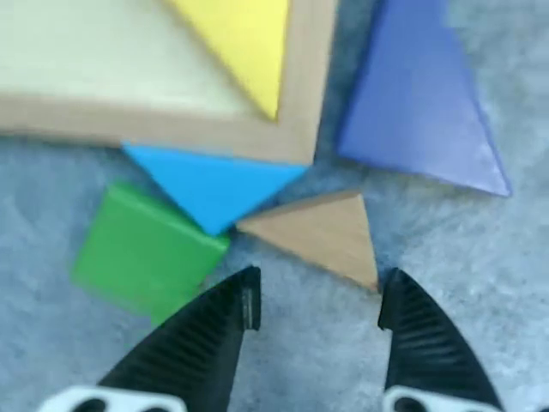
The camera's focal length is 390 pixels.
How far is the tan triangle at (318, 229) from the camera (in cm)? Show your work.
Physical size ≈ 2.1 cm
Endpoints: (305, 260), (335, 193)
Apparent size = √((335 − 305)² + (260 − 193)²) = 73 px
Distance from the camera = focal length × physical size ÷ apparent size = 390 × 2.1 ÷ 73 = 11.2 cm
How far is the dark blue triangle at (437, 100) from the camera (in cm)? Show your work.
Physical size ≈ 3.4 cm
Endpoints: (421, 173), (453, 32)
Apparent size = √((453 − 421)² + (173 − 32)²) = 145 px
Distance from the camera = focal length × physical size ÷ apparent size = 390 × 3.4 ÷ 145 = 9.1 cm
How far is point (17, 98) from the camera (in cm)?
9.5
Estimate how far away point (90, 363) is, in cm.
14.1
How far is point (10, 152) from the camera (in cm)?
10.6
